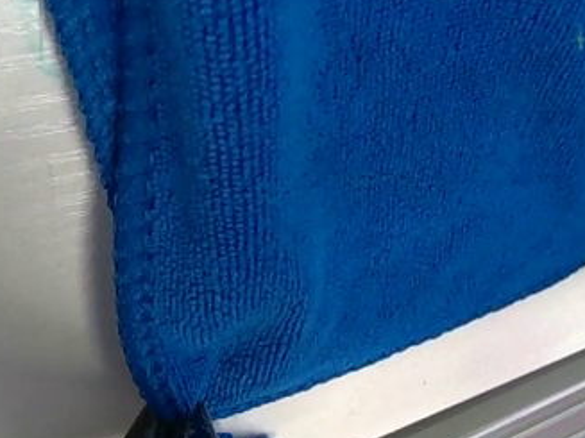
The spot at (281, 204) appears at a camera distance of 4.6 in.
The z-distance from the camera to the spot at (469, 390) is 8.7 in.
The distance from the camera to the spot at (278, 185) comes out to 4.5 in.
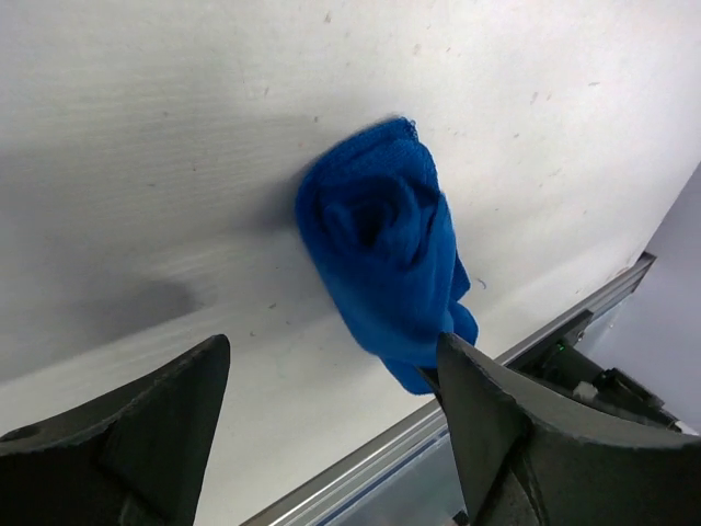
The spot at (34, 302) appears at a camera distance of 4.8 in.
The z-distance from the camera to the spot at (196, 328) is 6.5 in.
The distance from the camera to the spot at (222, 364) comes out to 5.5 in.
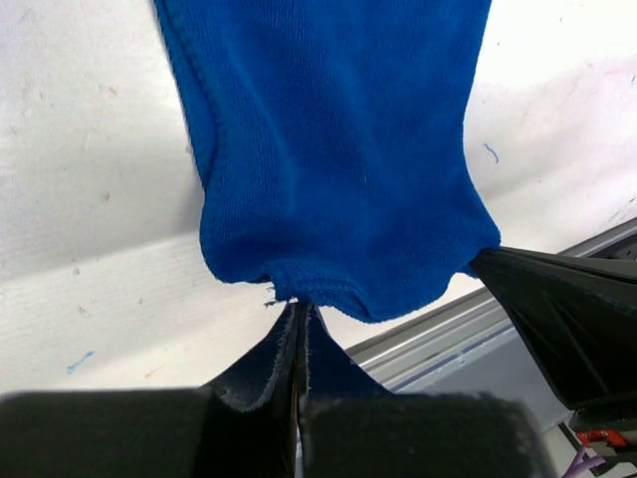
The spot at (241, 263) appears at a camera distance of 7.1 in.
The z-distance from the camera to the spot at (9, 125) is 4.9 in.
The distance from the camera to the spot at (605, 18) comes out to 9.0 in.
